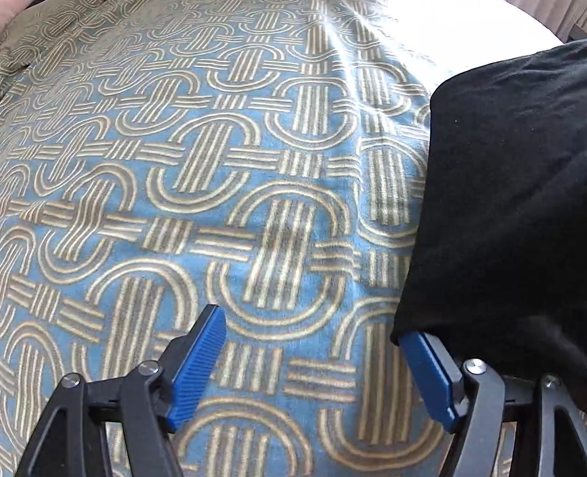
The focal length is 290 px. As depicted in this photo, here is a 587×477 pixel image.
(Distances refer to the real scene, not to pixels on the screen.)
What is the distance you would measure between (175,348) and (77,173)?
0.552 ft

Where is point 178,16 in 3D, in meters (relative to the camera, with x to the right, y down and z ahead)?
(-0.168, -0.312, 0.294)

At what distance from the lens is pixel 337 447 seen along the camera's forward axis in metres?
0.102

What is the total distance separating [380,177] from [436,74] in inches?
7.26

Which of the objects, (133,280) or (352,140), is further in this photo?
(352,140)

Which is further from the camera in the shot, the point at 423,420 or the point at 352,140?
the point at 352,140

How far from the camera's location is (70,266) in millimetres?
133

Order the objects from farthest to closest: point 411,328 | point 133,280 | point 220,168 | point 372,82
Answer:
point 372,82, point 220,168, point 133,280, point 411,328

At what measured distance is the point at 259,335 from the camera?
4.90 inches

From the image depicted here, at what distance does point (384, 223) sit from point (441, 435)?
11.9 cm

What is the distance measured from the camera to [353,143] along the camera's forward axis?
18.3 centimetres

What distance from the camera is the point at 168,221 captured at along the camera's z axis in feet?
0.493

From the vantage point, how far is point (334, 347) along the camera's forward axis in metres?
0.123

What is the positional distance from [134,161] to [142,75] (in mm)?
124

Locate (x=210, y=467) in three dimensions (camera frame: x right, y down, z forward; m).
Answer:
(-0.038, 0.101, 0.094)

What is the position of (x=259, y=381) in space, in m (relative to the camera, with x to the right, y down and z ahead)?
(-0.015, 0.062, 0.115)

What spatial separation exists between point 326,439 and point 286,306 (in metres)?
0.065

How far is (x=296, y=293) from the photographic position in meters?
0.135

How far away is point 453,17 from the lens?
37.3 cm

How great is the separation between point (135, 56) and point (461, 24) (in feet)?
1.761

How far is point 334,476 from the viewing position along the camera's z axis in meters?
0.096

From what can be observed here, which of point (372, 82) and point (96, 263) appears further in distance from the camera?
point (372, 82)

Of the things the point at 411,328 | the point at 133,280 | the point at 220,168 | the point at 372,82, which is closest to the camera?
the point at 411,328
